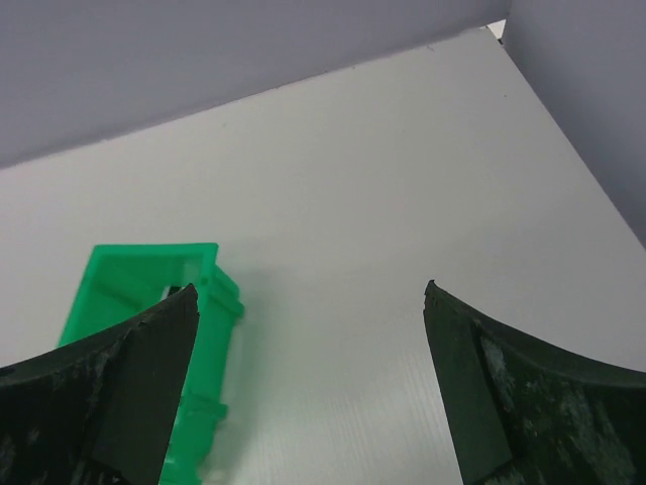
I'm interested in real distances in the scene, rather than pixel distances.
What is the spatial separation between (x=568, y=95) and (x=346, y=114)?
24.0 centimetres

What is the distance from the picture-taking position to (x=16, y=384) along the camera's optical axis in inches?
2.64

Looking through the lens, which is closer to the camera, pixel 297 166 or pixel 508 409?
pixel 508 409

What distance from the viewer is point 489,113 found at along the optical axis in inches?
17.08

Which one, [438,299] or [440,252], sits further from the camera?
[440,252]

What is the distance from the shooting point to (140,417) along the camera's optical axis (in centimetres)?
10.3

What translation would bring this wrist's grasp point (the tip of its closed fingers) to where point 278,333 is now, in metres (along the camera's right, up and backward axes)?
(-0.037, -0.061, -0.209)

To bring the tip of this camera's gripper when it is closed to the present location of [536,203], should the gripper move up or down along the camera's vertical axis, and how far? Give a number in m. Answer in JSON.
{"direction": "up", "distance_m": 0.059}

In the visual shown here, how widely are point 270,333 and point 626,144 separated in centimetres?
37.1

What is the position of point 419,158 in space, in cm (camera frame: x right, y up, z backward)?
(10.0, 9.2, -42.2)

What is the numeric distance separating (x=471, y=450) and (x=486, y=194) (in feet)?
1.068

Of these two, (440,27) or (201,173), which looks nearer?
(201,173)

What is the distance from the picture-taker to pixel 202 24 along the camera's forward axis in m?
0.442

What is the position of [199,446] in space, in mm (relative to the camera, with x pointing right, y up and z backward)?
(-96, -152, -297)

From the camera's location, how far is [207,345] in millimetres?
318

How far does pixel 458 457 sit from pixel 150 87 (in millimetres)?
527

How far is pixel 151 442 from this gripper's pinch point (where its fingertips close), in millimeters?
68

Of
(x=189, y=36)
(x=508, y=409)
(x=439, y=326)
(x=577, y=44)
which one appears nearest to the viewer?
(x=508, y=409)

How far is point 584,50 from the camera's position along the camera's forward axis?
383 mm

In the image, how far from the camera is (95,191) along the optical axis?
0.481 m

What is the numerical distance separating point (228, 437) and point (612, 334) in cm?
31.9

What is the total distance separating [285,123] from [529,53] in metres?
0.302

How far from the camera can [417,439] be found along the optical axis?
0.299 metres

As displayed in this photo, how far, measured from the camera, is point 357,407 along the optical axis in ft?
1.041

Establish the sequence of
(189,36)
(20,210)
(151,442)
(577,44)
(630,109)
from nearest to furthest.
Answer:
1. (151,442)
2. (630,109)
3. (577,44)
4. (189,36)
5. (20,210)

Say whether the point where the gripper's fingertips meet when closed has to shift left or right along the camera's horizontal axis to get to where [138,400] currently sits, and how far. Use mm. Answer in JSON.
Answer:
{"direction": "left", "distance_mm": 43}

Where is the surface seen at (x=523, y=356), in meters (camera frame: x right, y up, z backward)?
(0.041, -0.023, -0.082)
